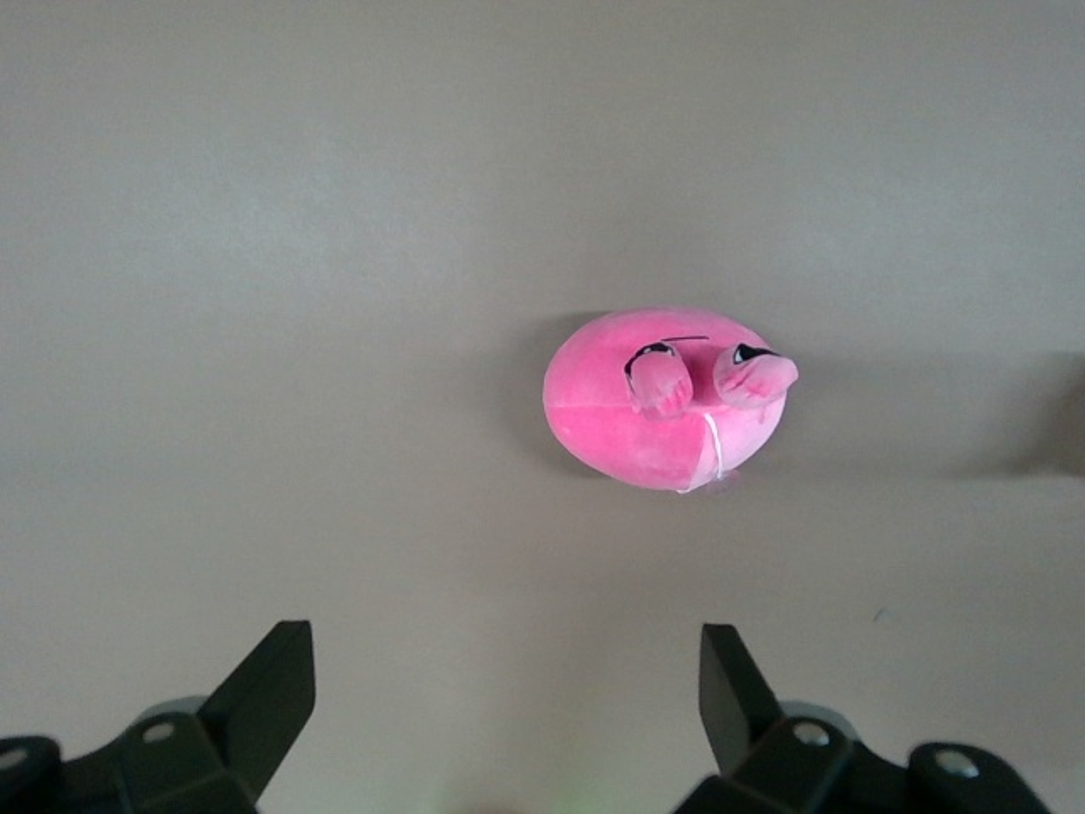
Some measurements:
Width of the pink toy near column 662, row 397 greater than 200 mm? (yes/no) no
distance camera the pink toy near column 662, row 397 Approximately 43.3 cm.
